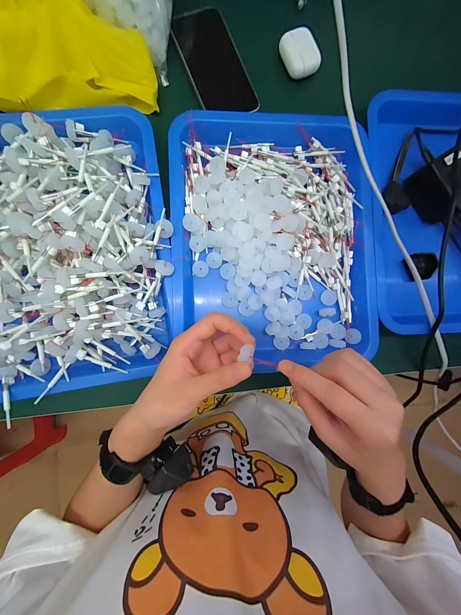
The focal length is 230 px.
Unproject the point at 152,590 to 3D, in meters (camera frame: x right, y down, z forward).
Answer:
(-0.058, 0.212, 0.170)

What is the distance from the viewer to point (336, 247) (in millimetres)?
309

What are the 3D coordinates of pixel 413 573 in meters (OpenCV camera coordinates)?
(0.182, 0.265, 0.226)

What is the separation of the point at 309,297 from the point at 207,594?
0.973 feet

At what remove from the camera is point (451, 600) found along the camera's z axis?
0.647ft

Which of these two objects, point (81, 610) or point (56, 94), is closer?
point (81, 610)

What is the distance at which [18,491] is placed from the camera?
1017 millimetres

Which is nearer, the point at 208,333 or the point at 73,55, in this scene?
the point at 208,333

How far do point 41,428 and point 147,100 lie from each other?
1121mm

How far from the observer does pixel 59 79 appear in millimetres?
268

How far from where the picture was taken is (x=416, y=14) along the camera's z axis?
354mm

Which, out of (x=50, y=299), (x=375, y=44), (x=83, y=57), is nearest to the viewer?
(x=50, y=299)

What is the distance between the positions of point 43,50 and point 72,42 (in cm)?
3.3

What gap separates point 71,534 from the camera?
0.233 m

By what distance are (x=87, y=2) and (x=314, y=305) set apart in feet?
1.472

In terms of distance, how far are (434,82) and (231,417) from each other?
0.675m

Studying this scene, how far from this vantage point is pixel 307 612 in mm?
162

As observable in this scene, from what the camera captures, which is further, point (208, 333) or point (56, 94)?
point (56, 94)

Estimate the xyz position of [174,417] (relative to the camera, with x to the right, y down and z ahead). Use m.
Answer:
(-0.049, 0.095, 0.195)

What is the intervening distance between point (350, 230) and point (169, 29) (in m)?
0.351

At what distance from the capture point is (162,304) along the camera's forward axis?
290 millimetres

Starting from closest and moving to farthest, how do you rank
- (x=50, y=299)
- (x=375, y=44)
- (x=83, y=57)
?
1. (x=50, y=299)
2. (x=83, y=57)
3. (x=375, y=44)

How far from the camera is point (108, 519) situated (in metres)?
0.257
